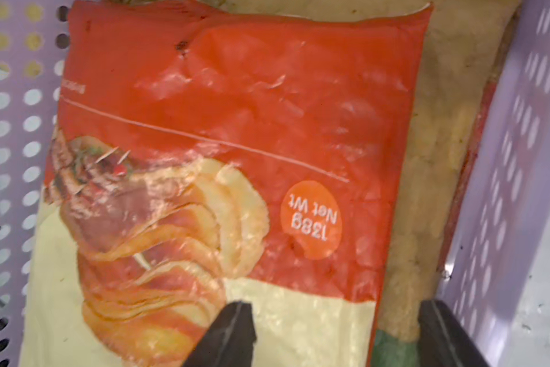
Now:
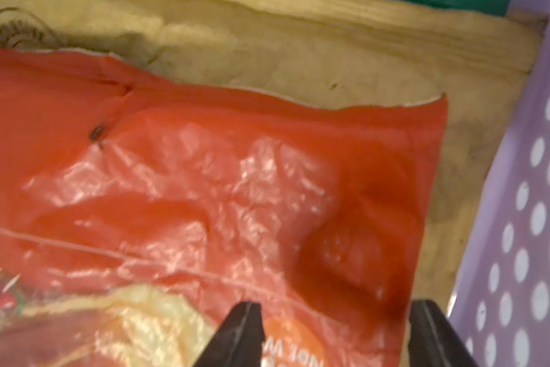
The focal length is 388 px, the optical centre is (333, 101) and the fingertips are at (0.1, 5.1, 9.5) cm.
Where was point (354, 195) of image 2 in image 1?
[359, 82]
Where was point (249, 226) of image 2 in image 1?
[284, 112]
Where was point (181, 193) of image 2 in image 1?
[237, 88]
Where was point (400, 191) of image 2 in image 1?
[393, 76]
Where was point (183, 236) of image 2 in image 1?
[238, 122]
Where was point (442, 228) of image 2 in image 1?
[440, 124]
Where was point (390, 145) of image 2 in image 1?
[386, 43]
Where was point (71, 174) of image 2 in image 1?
[164, 77]
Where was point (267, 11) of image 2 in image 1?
out of view
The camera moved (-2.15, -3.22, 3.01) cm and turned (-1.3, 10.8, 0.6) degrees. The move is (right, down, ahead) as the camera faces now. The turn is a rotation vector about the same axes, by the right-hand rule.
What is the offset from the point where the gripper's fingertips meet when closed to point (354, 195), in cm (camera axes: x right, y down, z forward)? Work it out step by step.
In image 1: (359, 82)
Lens distortion: small
Corrected for the turn = (359, 82) rotated by (1.3, -10.8, -0.6) degrees = (285, 73)
Parallax in y = 73 - 195 = -122 px
Pixels from centre = 73 - 101 = -28 px
Depth = (focal length * move down - pixels from centre * move ahead) / parallax = (388 * (-3.22) - (-28) * 3.01) / (-122) = (-1249.36 - (-84.28)) / (-122) = -1165.08 / (-122) = 9.5 cm
Right of the camera = (x - centre x) * depth / focal length = (354 - 333) * 9.5 / 388 = 0.5 cm
Down from the camera = (y - centre y) * depth / focal length = (195 - 101) * 9.5 / 388 = 2.3 cm
From the fingertips = (right, down, depth) - fingertips = (0.5, 2.3, 9.5) - (0.1, 5.1, 9.5) = (0.4, -2.8, 0.0) cm
Would the fingertips close on that exact spot? no
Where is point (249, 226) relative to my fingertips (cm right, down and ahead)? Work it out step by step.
In image 1: (284, 112)
Lens distortion: small
Corrected for the turn = (284, 112) rotated by (1.3, -10.8, -0.6) degrees = (207, 104)
Parallax in y = 104 - 226 = -122 px
Pixels from centre = 104 - 101 = 3 px
Depth = (focal length * move down - pixels from centre * move ahead) / parallax = (388 * (-3.22) - 3 * 3.01) / (-122) = (-1249.36 - 9.03) / (-122) = -1258.39 / (-122) = 10.3 cm
Right of the camera ~ -2.2 cm
Down from the camera ~ 3.1 cm
From the fingertips = (right, down, depth) - fingertips = (-2.2, 3.1, 10.3) - (0.1, 5.1, 9.5) = (-2.3, -2.0, 0.8) cm
Would the fingertips close on that exact spot? no
